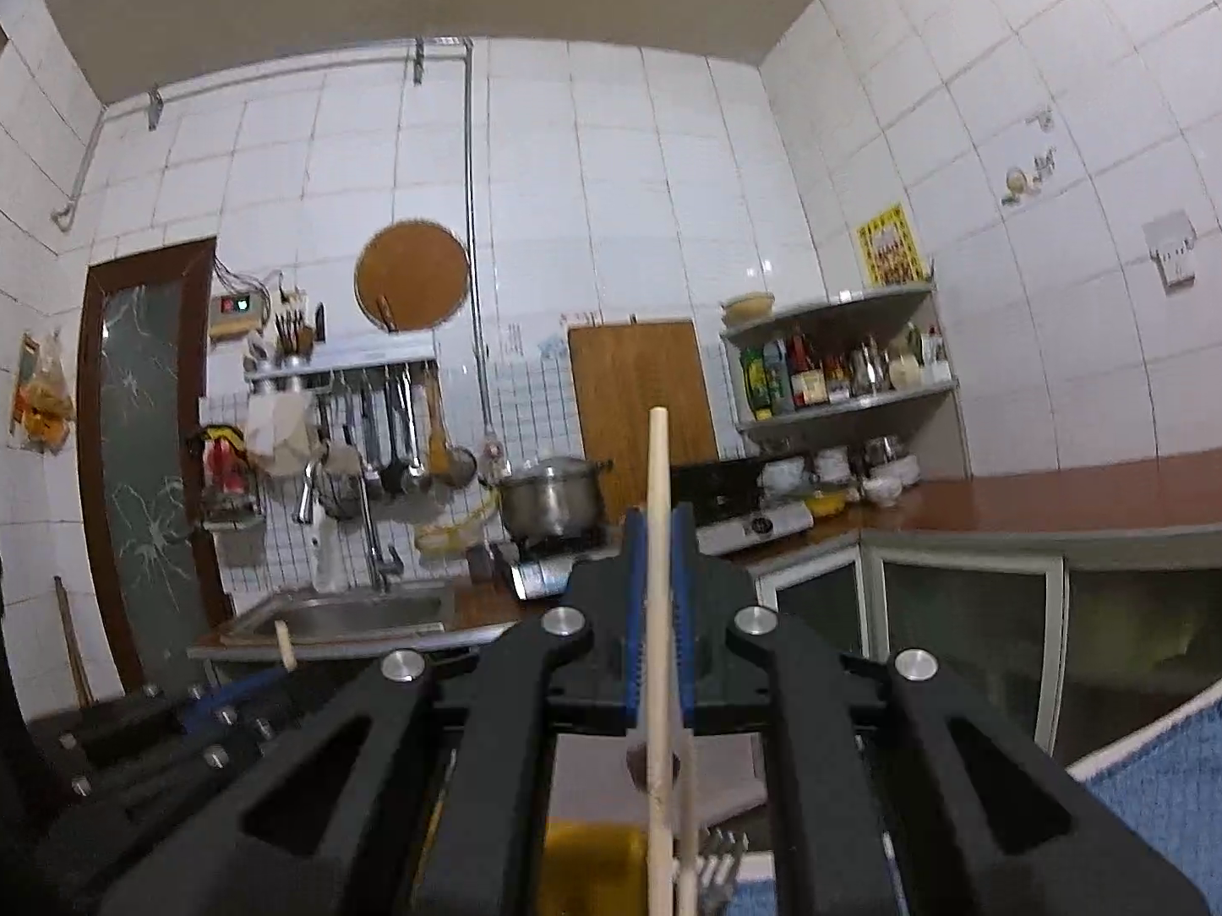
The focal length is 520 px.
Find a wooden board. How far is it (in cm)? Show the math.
Location: (627, 368)
Endpoints: (581, 427), (708, 404)
Size in the image = √((708 − 581)² + (427 − 404)²) = 129 px
Actual size ≈ 42.2 cm
Depth = focal length × actual size ÷ size in the image = 520 × 42.2 ÷ 129 = 170.1 cm
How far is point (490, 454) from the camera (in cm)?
138.0
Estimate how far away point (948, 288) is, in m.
1.451
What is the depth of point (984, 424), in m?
1.372
